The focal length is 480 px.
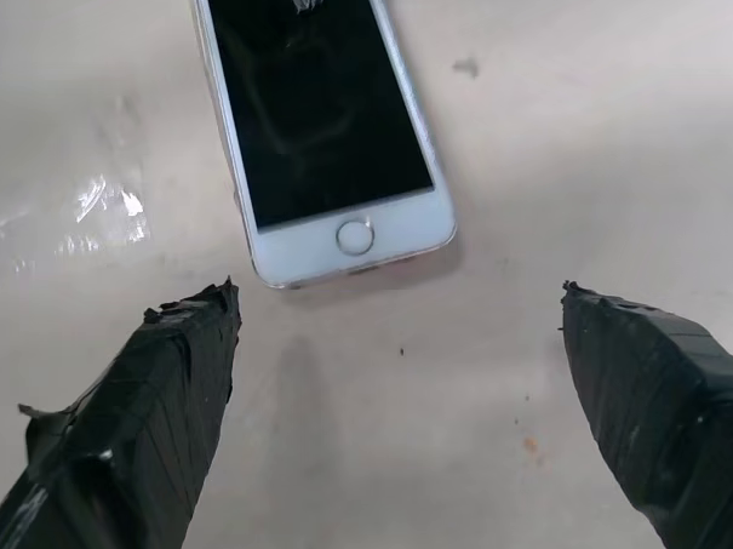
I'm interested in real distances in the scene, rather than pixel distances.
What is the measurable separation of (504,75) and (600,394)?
0.11 metres

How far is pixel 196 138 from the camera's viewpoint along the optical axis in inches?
5.86

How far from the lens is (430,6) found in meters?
0.16

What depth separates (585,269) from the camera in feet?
0.48

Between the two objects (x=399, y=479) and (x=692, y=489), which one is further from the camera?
(x=399, y=479)

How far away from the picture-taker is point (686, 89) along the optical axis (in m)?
0.16

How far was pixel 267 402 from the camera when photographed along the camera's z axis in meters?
0.13

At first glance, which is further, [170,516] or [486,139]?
[486,139]

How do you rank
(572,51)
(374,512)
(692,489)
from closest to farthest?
(692,489)
(374,512)
(572,51)

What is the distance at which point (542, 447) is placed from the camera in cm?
12.9

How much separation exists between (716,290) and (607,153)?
0.171ft

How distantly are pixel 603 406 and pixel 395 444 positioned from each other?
0.201 ft

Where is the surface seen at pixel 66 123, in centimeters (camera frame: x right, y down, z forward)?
(-9.6, -4.8, 14.8)

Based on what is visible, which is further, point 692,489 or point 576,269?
point 576,269

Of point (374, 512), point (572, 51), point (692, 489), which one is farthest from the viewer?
point (572, 51)

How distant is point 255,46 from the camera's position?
0.462 feet

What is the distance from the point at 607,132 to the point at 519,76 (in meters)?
0.03

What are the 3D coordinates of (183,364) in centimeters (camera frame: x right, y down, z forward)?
(-2.8, 1.4, 7.1)

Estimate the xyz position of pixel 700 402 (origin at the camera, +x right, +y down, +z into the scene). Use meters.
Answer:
(0.043, 0.017, 0.062)

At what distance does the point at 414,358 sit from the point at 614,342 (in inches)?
2.41

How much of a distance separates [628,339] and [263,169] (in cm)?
9.8

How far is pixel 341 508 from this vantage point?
0.13 metres

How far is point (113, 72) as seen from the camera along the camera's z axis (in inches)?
5.93
